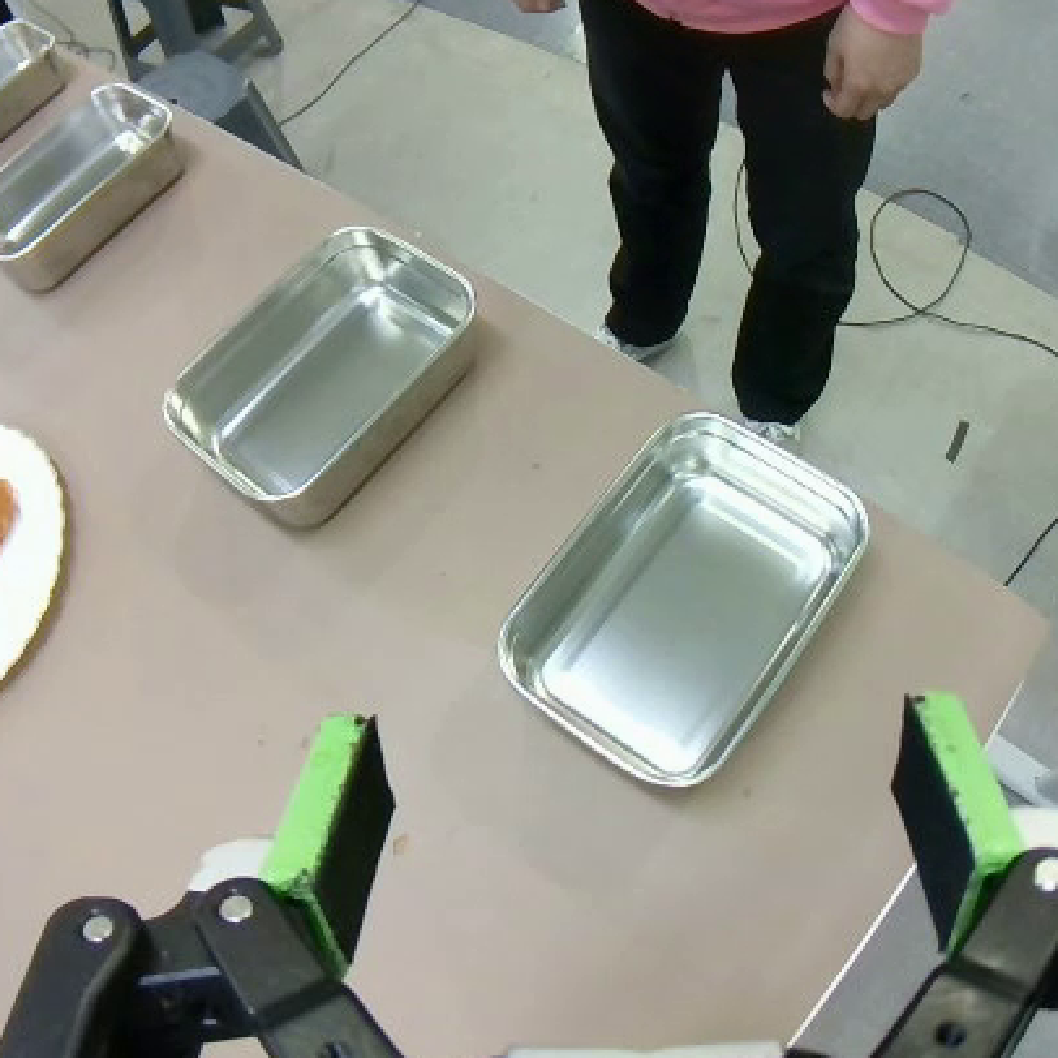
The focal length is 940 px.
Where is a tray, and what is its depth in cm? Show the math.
Pixel: (676, 608)
Endpoints: (585, 521), (791, 668)
Size in pixels = √((791 − 585)² + (668 − 521)²) = 253 px
Real size ≈ 13.1 cm
Distance from the camera = focal length × real size / size in pixels = 940 × 13.1 / 253 = 48.7 cm
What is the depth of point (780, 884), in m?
0.44
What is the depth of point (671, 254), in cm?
141.7
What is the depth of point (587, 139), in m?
2.01
